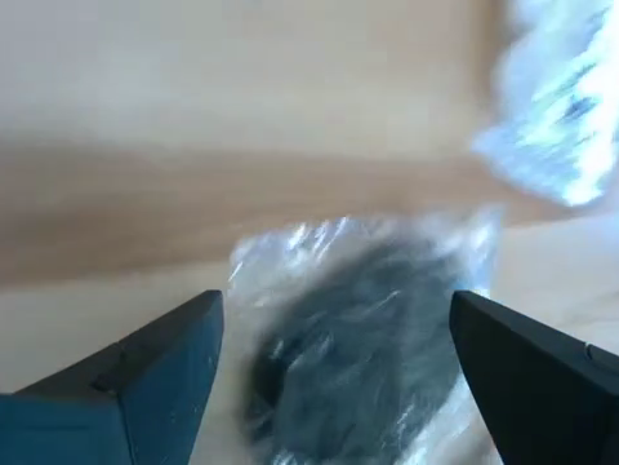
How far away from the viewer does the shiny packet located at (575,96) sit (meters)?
About 0.158 m.
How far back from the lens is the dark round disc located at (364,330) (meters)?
Maybe 0.144 m.
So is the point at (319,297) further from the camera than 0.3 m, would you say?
nope
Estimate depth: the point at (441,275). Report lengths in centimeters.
Roughly 16.0 cm.
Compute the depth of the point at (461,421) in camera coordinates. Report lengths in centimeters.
17.2 cm or so.
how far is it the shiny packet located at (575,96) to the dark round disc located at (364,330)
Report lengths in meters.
Roughly 0.119 m.
